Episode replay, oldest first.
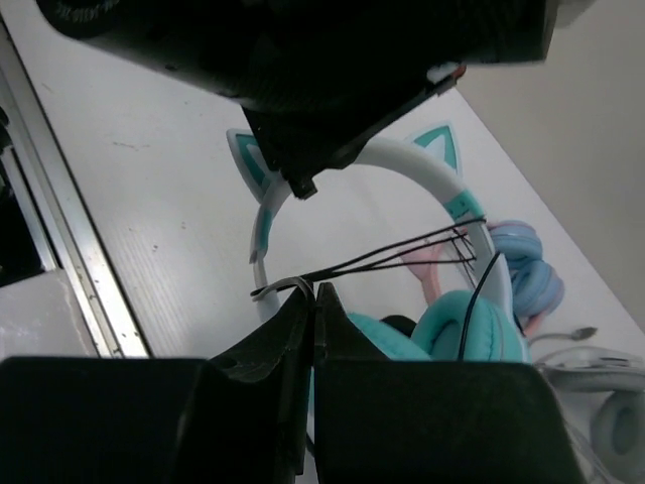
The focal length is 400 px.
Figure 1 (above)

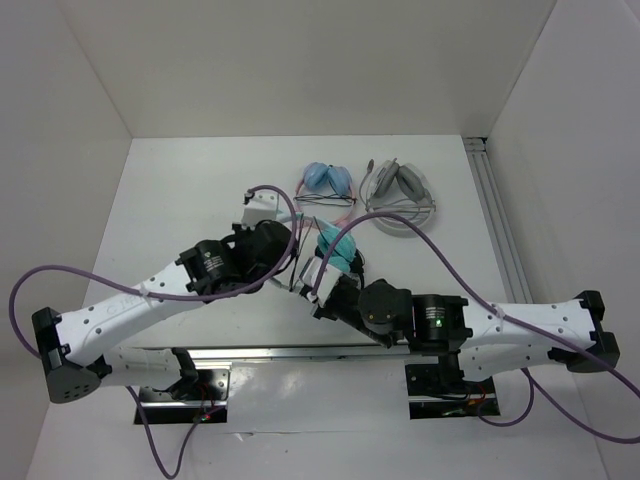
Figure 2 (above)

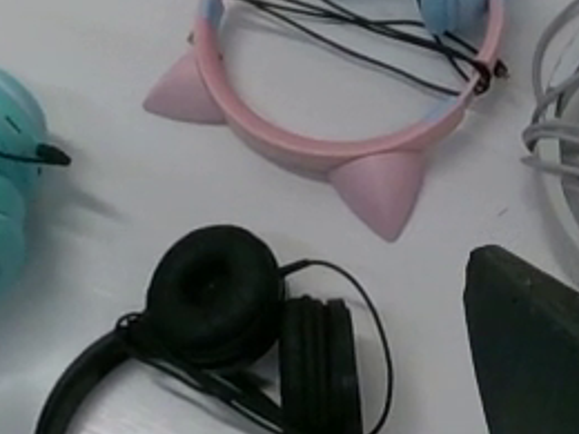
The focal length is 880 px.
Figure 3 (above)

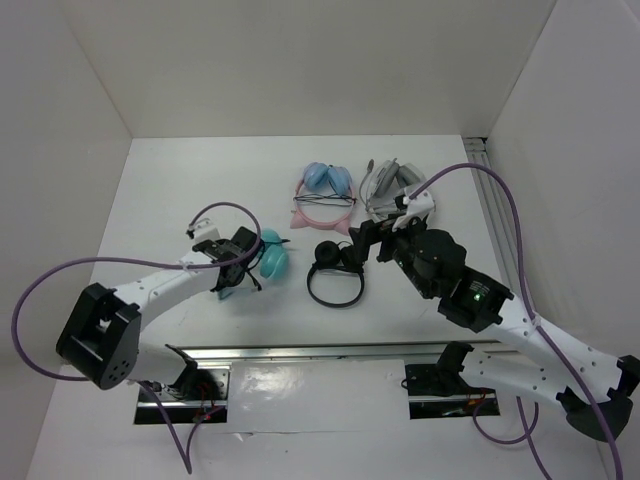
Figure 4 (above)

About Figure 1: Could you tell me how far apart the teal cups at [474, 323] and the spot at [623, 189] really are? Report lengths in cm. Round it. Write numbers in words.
fifty-five centimetres
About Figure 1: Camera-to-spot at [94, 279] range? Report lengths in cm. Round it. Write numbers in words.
forty centimetres
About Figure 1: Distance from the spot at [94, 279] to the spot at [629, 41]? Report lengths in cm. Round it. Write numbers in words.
seventy-six centimetres
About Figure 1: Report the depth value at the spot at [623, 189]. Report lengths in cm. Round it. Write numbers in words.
sixty-two centimetres
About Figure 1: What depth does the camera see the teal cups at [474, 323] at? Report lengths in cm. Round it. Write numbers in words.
twenty-five centimetres
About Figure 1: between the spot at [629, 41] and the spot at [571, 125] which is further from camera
the spot at [571, 125]
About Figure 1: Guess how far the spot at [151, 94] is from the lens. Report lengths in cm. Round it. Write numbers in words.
fifty-two centimetres
